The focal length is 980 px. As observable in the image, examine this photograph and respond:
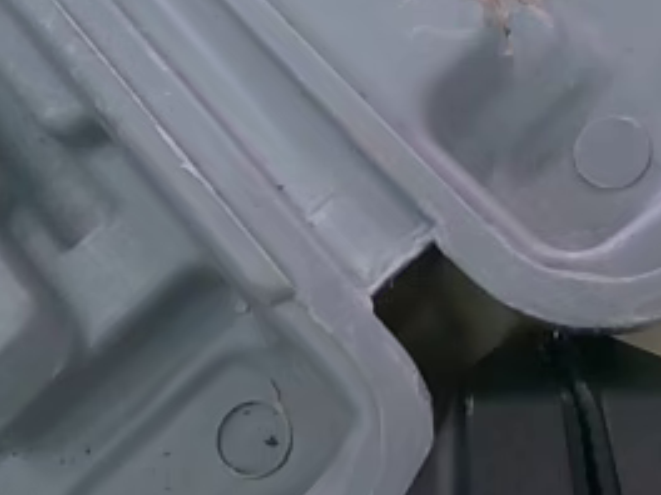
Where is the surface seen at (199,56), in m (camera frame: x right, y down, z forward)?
(-0.013, -0.019, 0.101)

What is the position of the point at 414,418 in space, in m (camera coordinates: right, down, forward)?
(0.007, 0.014, 0.080)

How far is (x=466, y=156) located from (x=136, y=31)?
1.42 inches

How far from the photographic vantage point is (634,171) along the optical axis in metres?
0.096

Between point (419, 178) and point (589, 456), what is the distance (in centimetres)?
3.0

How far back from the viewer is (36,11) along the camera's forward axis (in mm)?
108

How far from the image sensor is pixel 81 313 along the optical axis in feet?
0.347

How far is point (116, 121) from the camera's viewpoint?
101 mm

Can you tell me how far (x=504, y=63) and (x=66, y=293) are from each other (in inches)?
2.01

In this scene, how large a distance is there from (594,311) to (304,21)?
0.042 meters

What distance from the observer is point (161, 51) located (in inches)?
4.02

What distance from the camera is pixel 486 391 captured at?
7.9 centimetres

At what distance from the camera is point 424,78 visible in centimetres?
9.5

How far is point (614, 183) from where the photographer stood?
96 mm

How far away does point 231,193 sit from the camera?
9.4 cm

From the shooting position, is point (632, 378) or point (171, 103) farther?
point (171, 103)

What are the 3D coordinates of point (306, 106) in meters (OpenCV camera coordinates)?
(-0.002, -0.014, 0.096)

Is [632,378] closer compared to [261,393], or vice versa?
[632,378]

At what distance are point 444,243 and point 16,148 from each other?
54 millimetres
